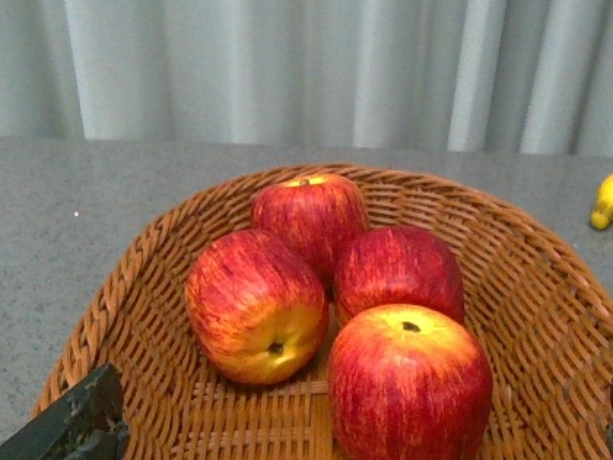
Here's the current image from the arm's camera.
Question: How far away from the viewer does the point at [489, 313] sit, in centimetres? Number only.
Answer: 33.8

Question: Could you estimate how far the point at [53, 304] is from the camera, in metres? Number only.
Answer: 0.372

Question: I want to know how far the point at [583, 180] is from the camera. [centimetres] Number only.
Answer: 57.3

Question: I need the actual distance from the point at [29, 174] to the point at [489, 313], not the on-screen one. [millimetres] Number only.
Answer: 443

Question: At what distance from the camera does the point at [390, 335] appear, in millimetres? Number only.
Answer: 234

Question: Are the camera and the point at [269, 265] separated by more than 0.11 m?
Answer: yes

